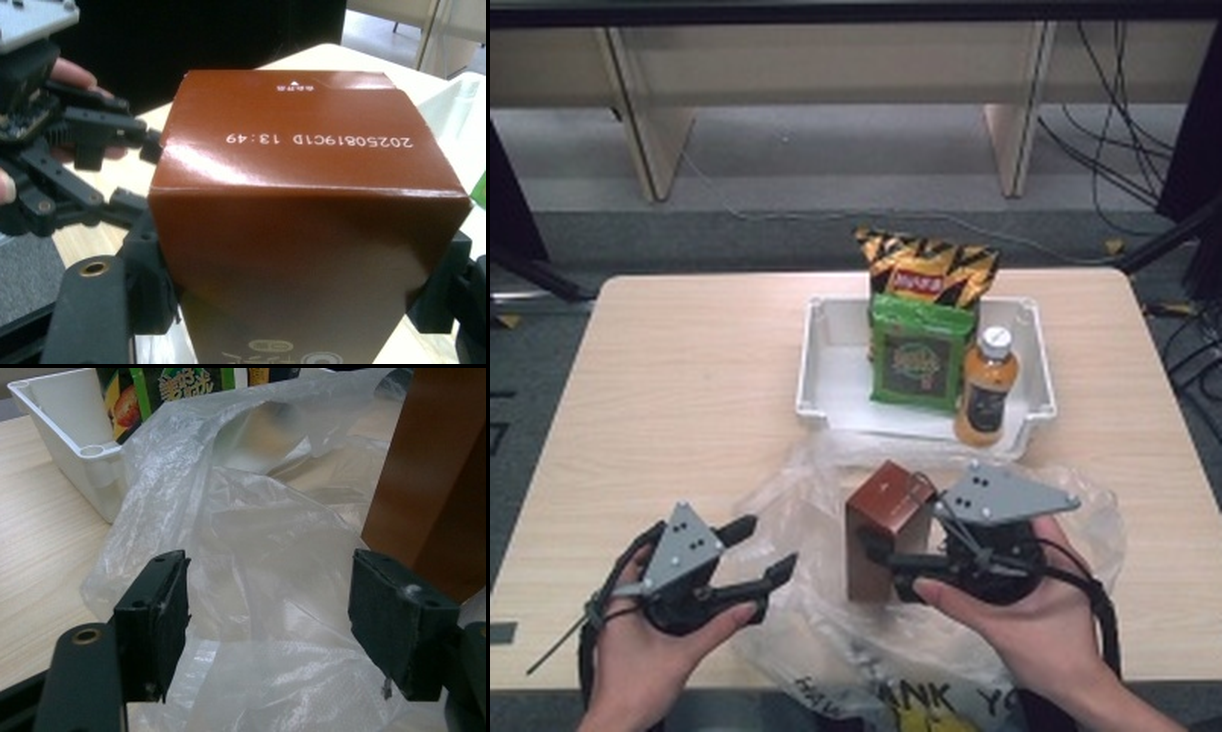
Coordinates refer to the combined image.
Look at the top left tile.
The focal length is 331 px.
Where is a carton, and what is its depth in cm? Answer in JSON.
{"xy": [302, 211], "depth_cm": 5.9}
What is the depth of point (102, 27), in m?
0.979
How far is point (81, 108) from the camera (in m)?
0.213
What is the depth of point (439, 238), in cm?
6.3
